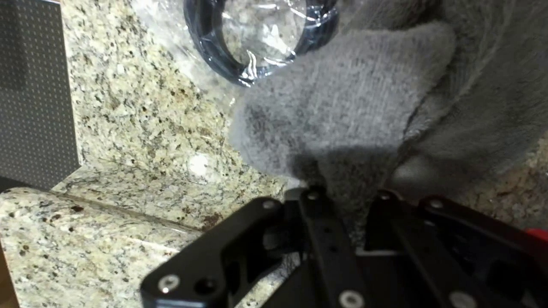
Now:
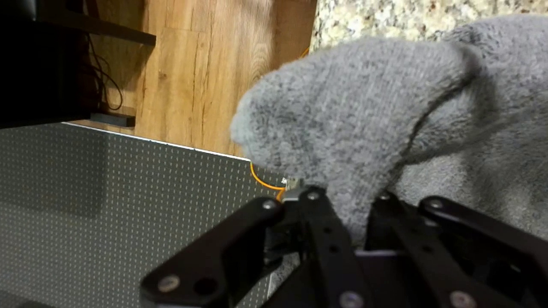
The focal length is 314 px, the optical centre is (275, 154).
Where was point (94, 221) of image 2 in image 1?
[19, 93]
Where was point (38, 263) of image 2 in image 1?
out of view
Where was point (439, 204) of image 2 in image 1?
on the gripper
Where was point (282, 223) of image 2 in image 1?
on the gripper
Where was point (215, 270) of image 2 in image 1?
on the gripper
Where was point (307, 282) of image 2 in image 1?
on the gripper
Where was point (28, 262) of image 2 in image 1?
out of view
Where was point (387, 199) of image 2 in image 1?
on the gripper
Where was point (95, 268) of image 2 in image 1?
[31, 140]
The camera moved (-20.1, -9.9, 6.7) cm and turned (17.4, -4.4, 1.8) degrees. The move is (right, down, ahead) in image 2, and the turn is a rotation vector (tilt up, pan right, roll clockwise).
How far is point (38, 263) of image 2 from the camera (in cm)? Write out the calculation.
In image 1: out of view, so can't triangulate
Estimated depth ~ 150.3 cm
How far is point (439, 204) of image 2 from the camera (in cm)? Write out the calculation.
In image 1: it moves with the camera, so can't triangulate
Estimated depth ~ 12.1 cm
